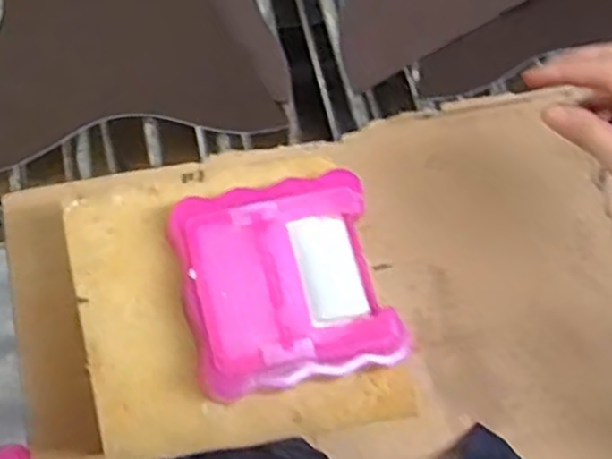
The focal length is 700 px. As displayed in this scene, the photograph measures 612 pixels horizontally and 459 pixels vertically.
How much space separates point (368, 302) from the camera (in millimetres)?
390

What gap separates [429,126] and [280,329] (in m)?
0.245

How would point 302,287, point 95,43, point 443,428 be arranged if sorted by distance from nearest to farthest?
point 302,287 → point 443,428 → point 95,43

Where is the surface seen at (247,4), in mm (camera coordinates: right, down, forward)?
(-51, -192, 593)

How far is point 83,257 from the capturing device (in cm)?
39.7

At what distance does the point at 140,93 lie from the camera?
76.9 cm

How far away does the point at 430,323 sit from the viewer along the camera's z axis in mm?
529

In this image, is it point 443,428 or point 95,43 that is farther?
point 95,43

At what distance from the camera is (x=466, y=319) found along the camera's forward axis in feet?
1.757

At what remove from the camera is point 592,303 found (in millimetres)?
556

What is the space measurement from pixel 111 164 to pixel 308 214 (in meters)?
0.509

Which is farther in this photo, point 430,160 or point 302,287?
point 430,160

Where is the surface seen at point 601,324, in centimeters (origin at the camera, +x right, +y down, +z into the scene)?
(19.5, 6.2, 55.3)

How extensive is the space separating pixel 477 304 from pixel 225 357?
0.235m

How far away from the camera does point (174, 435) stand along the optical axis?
0.384 metres

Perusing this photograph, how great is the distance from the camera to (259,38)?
590 mm

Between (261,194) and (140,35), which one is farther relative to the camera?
(140,35)

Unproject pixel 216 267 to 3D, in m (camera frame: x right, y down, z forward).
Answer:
(-0.049, 0.020, 0.376)

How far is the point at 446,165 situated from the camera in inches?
21.97

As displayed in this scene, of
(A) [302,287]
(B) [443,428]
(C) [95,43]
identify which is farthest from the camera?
(C) [95,43]

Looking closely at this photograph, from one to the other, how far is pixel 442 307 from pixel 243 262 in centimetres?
20.1

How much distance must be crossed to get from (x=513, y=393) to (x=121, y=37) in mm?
505

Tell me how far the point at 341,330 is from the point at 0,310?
261 millimetres
